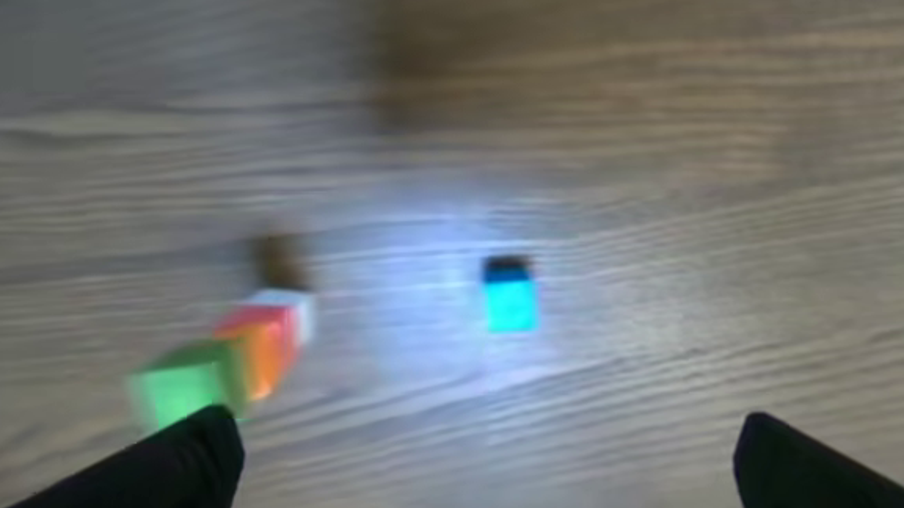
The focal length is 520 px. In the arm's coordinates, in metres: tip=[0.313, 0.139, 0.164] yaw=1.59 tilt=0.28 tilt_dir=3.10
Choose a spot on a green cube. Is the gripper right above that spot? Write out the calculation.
Green cube: at (193, 378)
Going straight down, the gripper lands at: (484, 262)
Offset right in the picture: about -0.101 m
Offset up in the picture: about -0.023 m
Picture right, in the arm's axes = (cos(yaw), sin(yaw)) = (cos(1.59), sin(1.59)) = (-0.019, 1.000)
Picture up, in the arm's axes = (-sin(yaw), cos(yaw)) = (-1.000, -0.019)
Move = offset right * picture right + offset up * picture up = -0.101 * (-0.019, 1.000) + (-0.023) * (-1.000, -0.019) = (0.025, -0.101) m
Goal = tip + move = (0.313, 0.139) + (0.025, -0.101) = (0.338, 0.038) m
Distance to move = sqrt(0.025^2 + (-0.101)^2) = 0.104 m
Lined up (within 0.02 m)? 0.104 >= 0.02, so no
